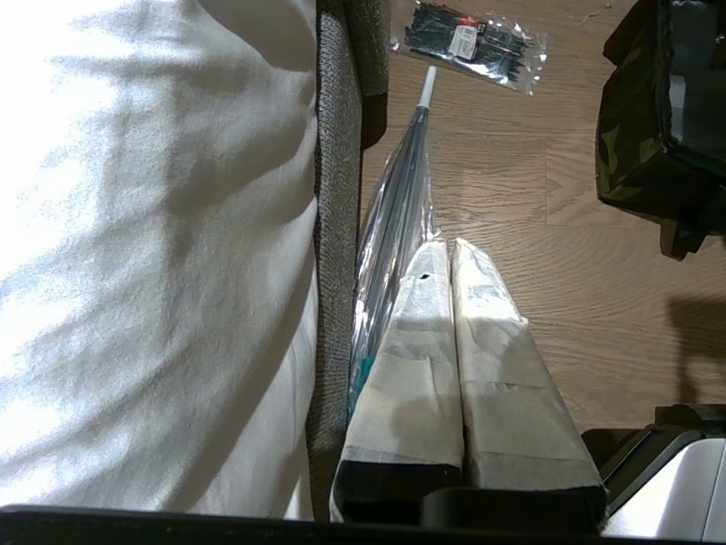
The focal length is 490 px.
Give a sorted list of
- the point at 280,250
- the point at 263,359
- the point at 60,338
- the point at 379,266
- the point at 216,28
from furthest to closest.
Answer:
the point at 379,266, the point at 280,250, the point at 263,359, the point at 216,28, the point at 60,338

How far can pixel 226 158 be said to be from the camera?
0.704ft

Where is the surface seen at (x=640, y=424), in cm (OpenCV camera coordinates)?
(37.8, 20.8, 63.5)

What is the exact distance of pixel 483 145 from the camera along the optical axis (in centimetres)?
72.4

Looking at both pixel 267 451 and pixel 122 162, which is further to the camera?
pixel 267 451

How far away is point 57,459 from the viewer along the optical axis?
0.14 meters

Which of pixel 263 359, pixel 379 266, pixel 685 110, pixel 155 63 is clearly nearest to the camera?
pixel 155 63

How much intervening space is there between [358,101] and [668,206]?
0.44 meters

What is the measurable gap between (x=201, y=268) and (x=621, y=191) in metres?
0.61

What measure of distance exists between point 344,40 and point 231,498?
1.324ft

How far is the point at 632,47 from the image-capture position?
65.5cm

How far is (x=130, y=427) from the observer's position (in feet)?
0.52

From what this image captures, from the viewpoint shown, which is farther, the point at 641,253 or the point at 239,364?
the point at 641,253

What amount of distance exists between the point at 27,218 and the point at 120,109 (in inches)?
1.74

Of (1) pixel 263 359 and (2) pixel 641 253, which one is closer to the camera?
(1) pixel 263 359

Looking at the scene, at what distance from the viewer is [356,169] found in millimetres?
581

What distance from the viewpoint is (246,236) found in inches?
9.52

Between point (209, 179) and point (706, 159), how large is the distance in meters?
0.56

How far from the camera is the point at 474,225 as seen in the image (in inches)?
27.78

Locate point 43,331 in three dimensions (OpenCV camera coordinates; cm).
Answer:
(-8.6, 1.6, 13.8)

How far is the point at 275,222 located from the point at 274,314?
2.07 inches

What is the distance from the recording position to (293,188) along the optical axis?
300 mm

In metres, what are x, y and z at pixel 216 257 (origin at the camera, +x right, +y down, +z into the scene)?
(-0.062, -0.006, 0.212)
